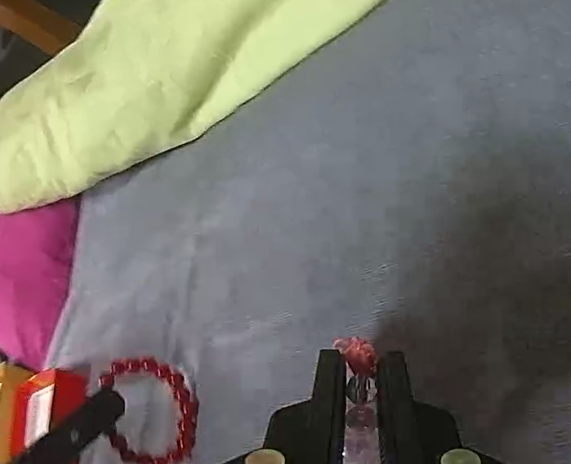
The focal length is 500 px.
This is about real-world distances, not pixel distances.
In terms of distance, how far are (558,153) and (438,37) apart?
10.1cm

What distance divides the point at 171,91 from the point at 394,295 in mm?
279

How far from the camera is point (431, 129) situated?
0.621ft

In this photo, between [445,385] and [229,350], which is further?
[229,350]

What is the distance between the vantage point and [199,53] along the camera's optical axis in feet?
1.157

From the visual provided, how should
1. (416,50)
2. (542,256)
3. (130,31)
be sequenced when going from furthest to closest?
(130,31), (416,50), (542,256)

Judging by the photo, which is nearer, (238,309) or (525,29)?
(525,29)

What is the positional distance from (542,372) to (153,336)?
0.269 metres

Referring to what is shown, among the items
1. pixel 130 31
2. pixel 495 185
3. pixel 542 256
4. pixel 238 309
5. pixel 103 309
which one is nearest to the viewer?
pixel 542 256

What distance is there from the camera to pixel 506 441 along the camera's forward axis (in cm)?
11.5

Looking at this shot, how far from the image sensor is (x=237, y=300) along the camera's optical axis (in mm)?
256

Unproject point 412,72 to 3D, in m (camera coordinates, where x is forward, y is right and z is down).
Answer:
(0.216, 0.057, -0.074)

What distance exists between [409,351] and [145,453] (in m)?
0.199

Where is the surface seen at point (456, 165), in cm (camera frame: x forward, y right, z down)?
(17.1, 6.1, -2.4)

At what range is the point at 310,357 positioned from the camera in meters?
0.191

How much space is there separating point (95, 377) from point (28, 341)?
0.822 feet

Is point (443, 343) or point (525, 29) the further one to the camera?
point (525, 29)

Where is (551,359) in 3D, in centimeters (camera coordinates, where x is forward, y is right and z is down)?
(11.5, 6.9, 3.4)

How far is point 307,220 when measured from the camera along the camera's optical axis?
23.3cm

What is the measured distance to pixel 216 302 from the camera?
10.79 inches

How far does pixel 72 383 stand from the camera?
39.5 centimetres

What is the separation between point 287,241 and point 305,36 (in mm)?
152

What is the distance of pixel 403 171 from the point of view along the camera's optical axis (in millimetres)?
193
